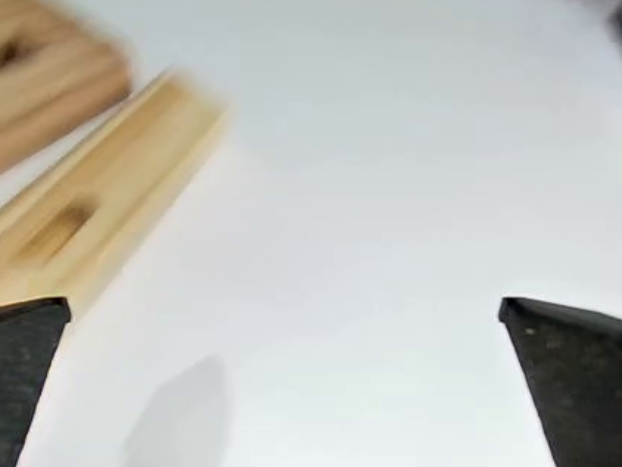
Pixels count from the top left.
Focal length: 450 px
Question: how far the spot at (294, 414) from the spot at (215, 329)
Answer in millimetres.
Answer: 41 millimeters

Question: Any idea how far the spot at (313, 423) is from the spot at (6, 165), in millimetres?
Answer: 143 millimeters

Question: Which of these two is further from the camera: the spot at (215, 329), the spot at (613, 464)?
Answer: the spot at (215, 329)

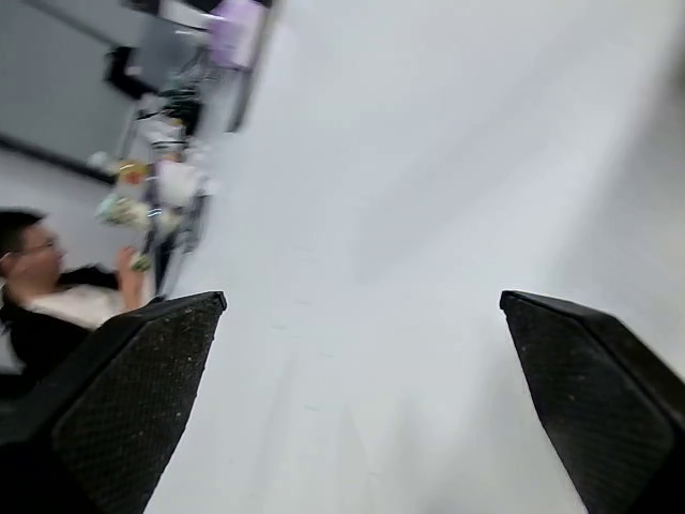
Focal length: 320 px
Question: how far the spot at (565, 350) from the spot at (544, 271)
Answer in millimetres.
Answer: 44 millimeters

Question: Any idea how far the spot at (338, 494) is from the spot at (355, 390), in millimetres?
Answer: 45 millimeters

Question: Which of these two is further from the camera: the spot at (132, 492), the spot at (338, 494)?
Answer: the spot at (338, 494)

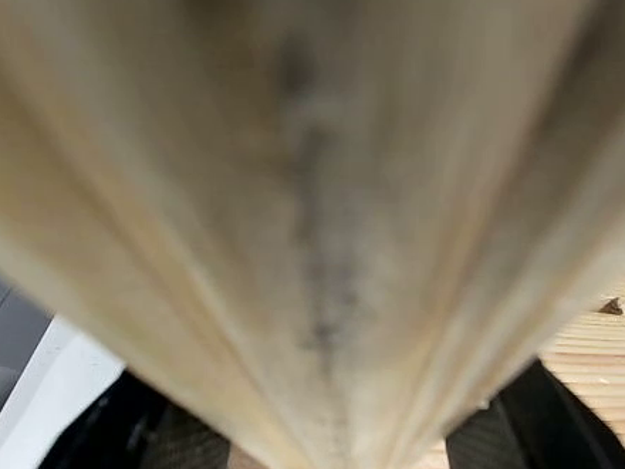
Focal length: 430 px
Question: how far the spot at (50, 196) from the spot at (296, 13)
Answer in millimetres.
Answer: 34 millimeters

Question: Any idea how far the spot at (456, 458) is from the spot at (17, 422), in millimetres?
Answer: 196 millimeters

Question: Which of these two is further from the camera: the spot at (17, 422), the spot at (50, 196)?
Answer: the spot at (17, 422)

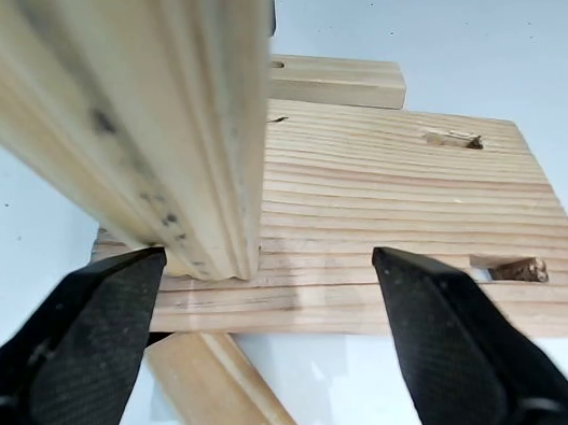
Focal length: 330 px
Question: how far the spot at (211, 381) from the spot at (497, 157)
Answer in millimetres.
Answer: 186 millimeters

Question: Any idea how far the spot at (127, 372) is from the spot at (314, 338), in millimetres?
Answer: 95 millimeters

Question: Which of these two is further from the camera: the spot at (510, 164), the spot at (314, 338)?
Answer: the spot at (510, 164)

